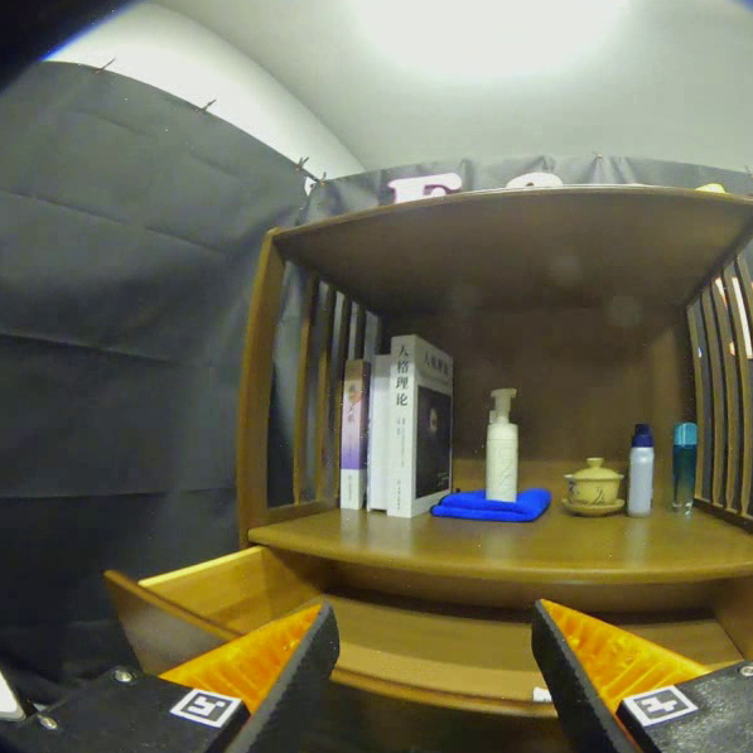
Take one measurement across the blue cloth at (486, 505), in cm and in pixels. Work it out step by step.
Physical size ≈ 14.9 cm
Edges: (435, 505), (549, 505)
Size in the image = 549 - 435 = 114 px
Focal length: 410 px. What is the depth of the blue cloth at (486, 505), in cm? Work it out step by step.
Distance from the camera = focal length · physical size / size in the image = 410 · 14.9 / 114 = 53.6 cm
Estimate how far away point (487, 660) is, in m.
0.325
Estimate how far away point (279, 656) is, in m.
0.103
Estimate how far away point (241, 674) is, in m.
0.087
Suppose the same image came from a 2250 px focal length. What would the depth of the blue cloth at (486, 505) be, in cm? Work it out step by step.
Distance from the camera = focal length · physical size / size in the image = 2250 · 14.9 / 114 = 294.1 cm
